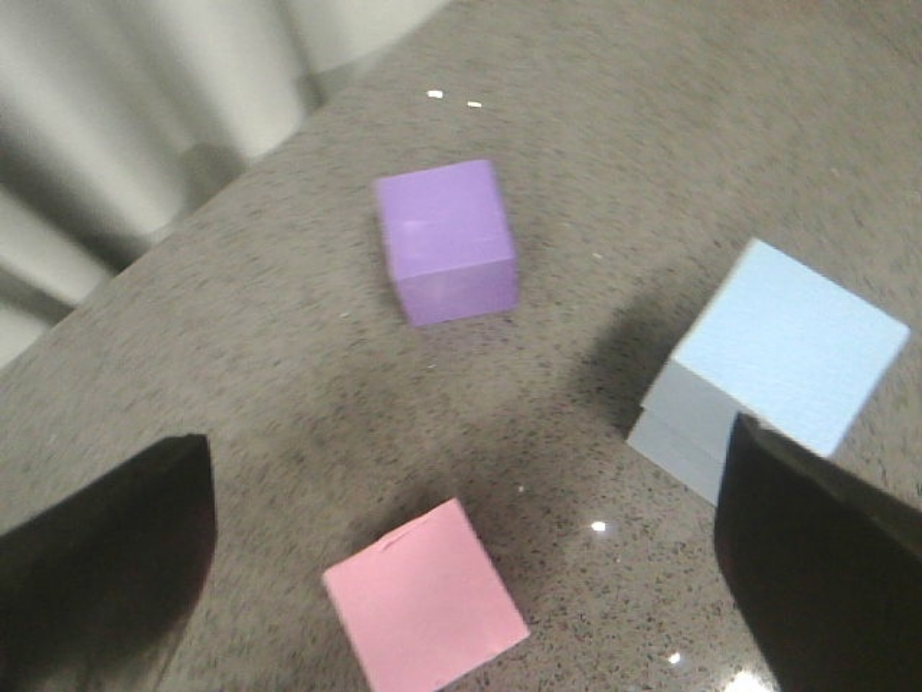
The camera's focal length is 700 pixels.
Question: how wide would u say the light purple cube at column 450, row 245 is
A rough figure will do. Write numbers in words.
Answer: six centimetres

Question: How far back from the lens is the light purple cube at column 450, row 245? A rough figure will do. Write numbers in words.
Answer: thirty-four centimetres

